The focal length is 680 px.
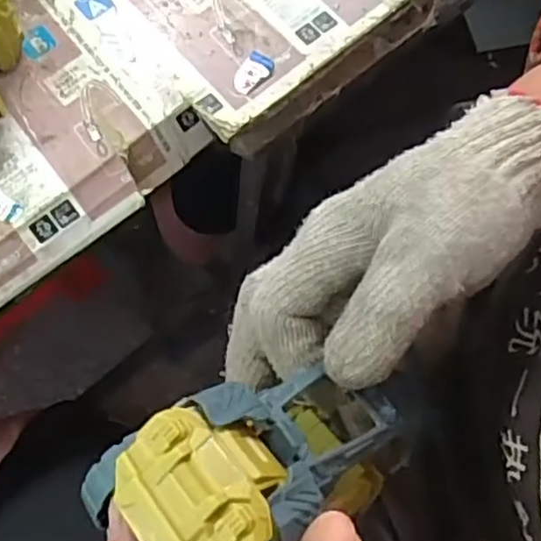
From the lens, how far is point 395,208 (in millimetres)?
282

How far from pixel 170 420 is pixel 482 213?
14.4 cm

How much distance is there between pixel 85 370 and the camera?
1.05 m

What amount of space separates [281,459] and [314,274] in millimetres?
76

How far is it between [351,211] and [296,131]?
15.8 cm

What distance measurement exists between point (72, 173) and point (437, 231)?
0.717 ft

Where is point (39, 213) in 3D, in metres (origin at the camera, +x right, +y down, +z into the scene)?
(-0.133, -0.033, 0.378)

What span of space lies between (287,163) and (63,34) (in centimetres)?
17.1

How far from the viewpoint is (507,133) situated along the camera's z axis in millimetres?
294

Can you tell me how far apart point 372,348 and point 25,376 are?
2.857 feet

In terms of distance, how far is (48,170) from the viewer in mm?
383

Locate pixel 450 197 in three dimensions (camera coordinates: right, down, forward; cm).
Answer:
(7.2, -3.0, 27.7)

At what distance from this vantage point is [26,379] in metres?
1.03

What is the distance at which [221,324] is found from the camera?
90.4cm

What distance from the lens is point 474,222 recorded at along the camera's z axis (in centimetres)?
27.2

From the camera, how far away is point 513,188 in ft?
0.93

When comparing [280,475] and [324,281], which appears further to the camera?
[324,281]

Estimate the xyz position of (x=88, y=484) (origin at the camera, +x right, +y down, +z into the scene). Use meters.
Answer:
(-0.065, 0.075, 0.248)

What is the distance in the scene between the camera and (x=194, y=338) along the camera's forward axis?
2.911ft
